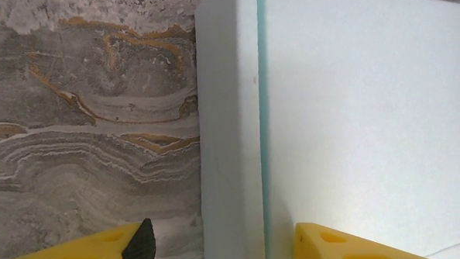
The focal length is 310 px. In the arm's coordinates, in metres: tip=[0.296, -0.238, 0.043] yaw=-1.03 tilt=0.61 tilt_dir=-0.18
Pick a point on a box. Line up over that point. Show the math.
Box: at (330, 80)
Spot straight below the gripper: (220, 239)
Offset right in the picture ≈ 0.032 m
Offset up in the picture ≈ 0.050 m
Picture right, in the arm's axes = (cos(yaw), sin(yaw)) = (cos(-1.03), sin(-1.03)) = (0.515, -0.857)
Picture up, in the arm's axes = (-sin(yaw), cos(yaw)) = (0.857, 0.515)
Move = offset right × picture right + offset up × picture up = 0.032 × (0.515, -0.857) + 0.050 × (0.857, 0.515) = (0.059, -0.002) m
Target = tip + move = (0.296, -0.238) + (0.059, -0.002) = (0.355, -0.240) m
Distance to move = √(0.059² + (-0.002)²) = 0.059 m
Lined up before the move (within 0.02 m)? 0.059 ≥ 0.02, so no
